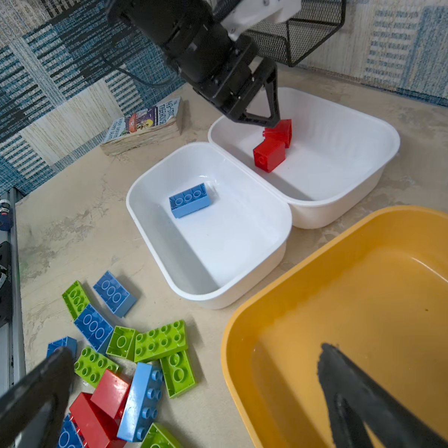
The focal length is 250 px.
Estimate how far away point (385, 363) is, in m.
0.233
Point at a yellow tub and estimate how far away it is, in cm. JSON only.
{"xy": [429, 302], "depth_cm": 24.6}
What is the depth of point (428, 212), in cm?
23.5
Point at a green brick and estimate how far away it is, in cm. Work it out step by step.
Location: (163, 341)
Edge pixels: (134, 351), (185, 334)
Apparent size = sqrt((185 - 134)**2 + (351 - 334)**2) = 54 px
Actual size ~ 6.4 cm
Depth = focal length * actual size / apparent size = 250 * 6.4 / 54 = 29.6 cm
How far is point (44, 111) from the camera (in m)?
0.648
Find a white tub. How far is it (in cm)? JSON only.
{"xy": [215, 249], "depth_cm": 36.4}
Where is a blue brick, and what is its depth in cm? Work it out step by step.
Location: (146, 389)
Edge pixels: (127, 399), (156, 407)
Apparent size = sqrt((156 - 127)**2 + (407 - 399)**2) = 30 px
Actual size ~ 3.2 cm
Depth = focal length * actual size / apparent size = 250 * 3.2 / 30 = 26.7 cm
